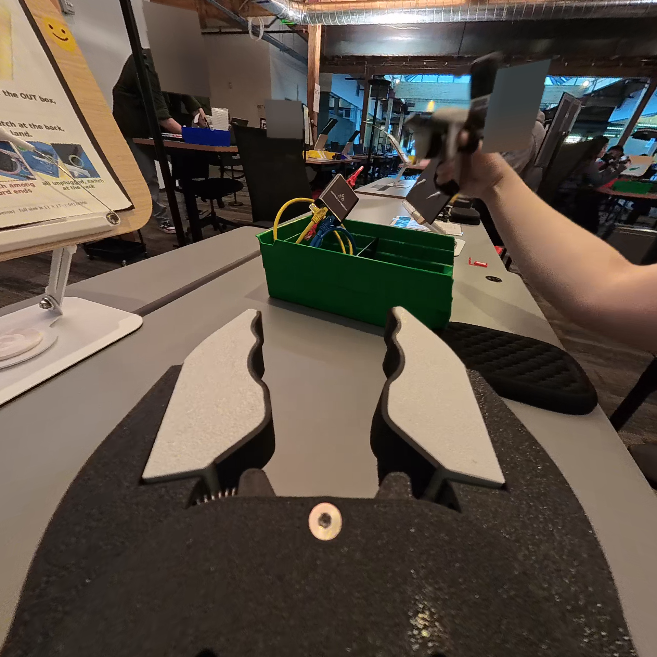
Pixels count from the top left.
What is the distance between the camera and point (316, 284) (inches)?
16.4 inches
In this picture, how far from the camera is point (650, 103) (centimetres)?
476.7 centimetres
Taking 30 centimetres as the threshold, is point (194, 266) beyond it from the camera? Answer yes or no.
Yes
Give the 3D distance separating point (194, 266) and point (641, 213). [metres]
5.307 metres
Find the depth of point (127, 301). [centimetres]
41.9 centimetres
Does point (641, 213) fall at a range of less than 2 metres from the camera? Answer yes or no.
No
